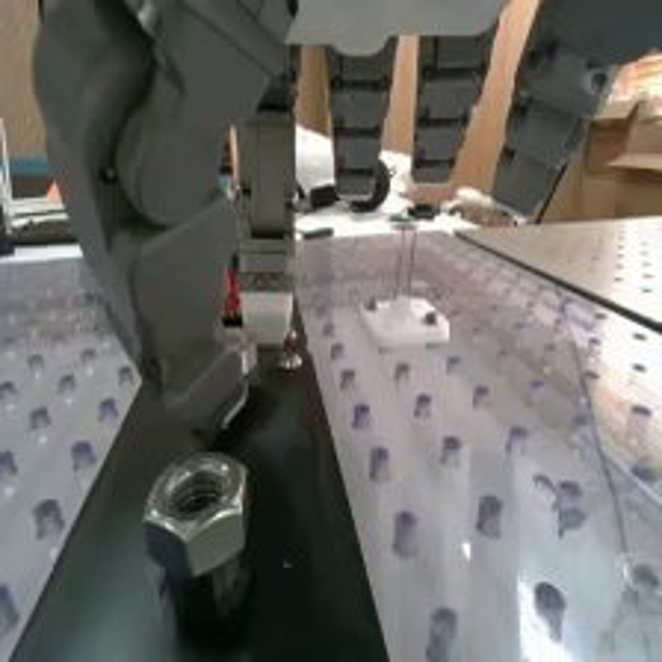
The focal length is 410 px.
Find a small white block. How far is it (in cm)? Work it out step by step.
Pixel: (403, 323)
Opposite edges: (364, 322), (447, 322)
Size in pixels = 447 − 364 = 83 px
Real size ≈ 4.1 cm
Distance = focal length × real size ÷ size in pixels = 410 × 4.1 ÷ 83 = 20.3 cm
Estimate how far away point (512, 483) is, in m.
0.12
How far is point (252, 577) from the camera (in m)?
0.09
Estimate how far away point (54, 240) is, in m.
0.79
